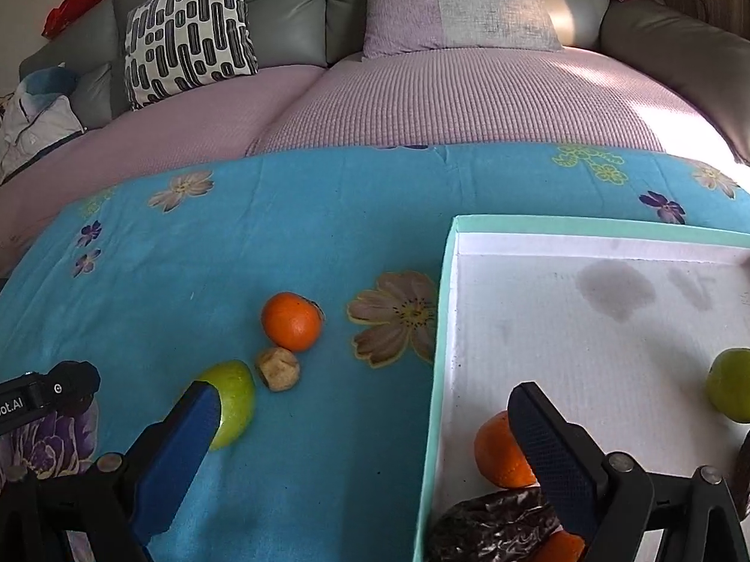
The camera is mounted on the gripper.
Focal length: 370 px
- A helper must lay a rope straight from the camera to one object. Which requires the longest rope, the small brown fruit @ 278,367 or the orange @ 501,462?
a. the small brown fruit b. the orange
- a. the small brown fruit
- If I crop a thin strip at a time from the left side, which of the small brown fruit @ 278,367 or the orange @ 501,462 stays in the picture longer?
a. the orange b. the small brown fruit
- a. the orange
- Which side border of the image, right or left, has more space between it and the orange @ 501,462?
a. right b. left
- b. left
- In OpenGL-style texture coordinates with v = 0 at the bottom of the image, which has the greater v, the orange @ 501,462 or the small brown fruit @ 278,367?
a. the orange b. the small brown fruit
- b. the small brown fruit
- If an editor dragged the two together until they overlapped, respecting occlusion by depth, which of the orange @ 501,462 or the small brown fruit @ 278,367 would stay fully visible?
a. the orange b. the small brown fruit
- a. the orange
